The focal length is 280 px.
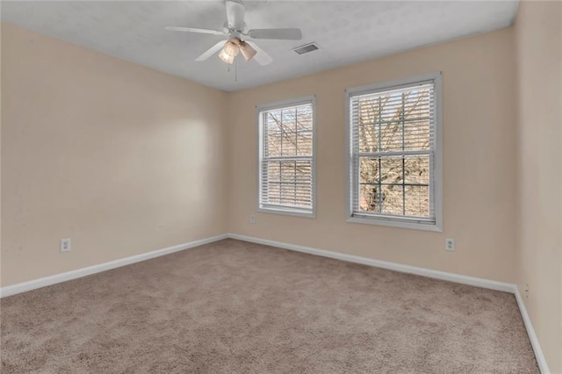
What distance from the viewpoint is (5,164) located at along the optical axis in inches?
102

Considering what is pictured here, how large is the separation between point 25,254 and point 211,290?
184cm

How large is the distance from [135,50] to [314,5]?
211 centimetres

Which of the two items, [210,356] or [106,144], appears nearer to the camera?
[210,356]

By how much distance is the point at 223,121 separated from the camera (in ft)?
15.9

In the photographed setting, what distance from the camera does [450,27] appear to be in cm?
268

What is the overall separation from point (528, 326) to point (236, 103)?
4.49 metres

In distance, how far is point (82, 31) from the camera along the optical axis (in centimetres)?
275

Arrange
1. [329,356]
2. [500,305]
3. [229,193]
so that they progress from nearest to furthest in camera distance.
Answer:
[329,356], [500,305], [229,193]

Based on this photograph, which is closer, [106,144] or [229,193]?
[106,144]

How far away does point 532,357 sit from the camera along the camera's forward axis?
67.3 inches

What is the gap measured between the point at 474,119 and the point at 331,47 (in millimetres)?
1663

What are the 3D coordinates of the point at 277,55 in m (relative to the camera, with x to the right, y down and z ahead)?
(-0.05, -1.56, 3.34)

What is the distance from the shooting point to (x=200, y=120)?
175 inches

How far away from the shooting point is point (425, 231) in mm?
3123

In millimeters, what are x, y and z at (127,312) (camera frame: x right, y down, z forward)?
(-1242, 1022, 2277)

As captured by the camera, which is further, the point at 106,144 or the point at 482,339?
the point at 106,144

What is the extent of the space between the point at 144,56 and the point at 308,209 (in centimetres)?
287

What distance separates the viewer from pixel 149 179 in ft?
12.4

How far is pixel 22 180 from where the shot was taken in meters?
2.70

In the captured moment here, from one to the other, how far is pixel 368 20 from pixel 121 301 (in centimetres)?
336

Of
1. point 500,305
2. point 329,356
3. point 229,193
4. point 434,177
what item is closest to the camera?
point 329,356

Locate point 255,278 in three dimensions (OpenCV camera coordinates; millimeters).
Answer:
(-272, 998, 3055)
